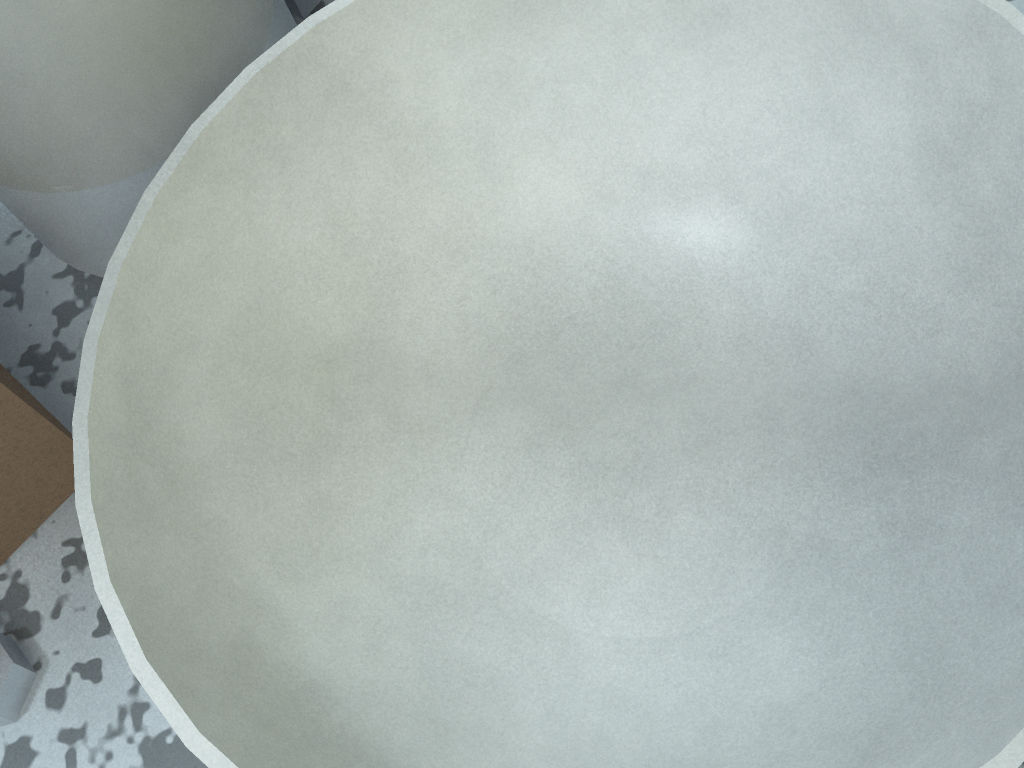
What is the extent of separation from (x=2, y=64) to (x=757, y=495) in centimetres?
17.5

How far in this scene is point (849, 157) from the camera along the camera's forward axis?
0.923 ft

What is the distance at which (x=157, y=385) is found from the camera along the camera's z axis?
263 millimetres

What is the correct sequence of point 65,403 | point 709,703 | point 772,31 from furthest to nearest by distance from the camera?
point 65,403 → point 772,31 → point 709,703

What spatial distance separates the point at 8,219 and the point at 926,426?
24.1 cm

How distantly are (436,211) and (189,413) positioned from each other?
0.07m

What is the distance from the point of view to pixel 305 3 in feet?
1.19

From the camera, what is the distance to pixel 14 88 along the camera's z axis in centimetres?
27.0

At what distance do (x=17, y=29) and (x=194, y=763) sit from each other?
153 millimetres

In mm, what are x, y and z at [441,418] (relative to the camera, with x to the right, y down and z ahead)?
(-16, 8, 297)

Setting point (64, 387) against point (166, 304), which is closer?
point (166, 304)

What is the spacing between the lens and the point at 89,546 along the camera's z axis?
0.23m

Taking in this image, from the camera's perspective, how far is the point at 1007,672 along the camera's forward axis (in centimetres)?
21.7

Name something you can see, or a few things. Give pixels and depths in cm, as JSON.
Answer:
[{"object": "bowl", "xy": [577, 392], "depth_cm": 29.4}]

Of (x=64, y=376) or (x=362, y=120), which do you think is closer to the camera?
(x=362, y=120)

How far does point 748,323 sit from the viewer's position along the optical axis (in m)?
0.29

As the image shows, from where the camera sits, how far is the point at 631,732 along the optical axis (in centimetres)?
25.3

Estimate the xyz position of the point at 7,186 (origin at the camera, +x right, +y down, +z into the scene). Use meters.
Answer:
(-0.116, -0.046, 0.306)
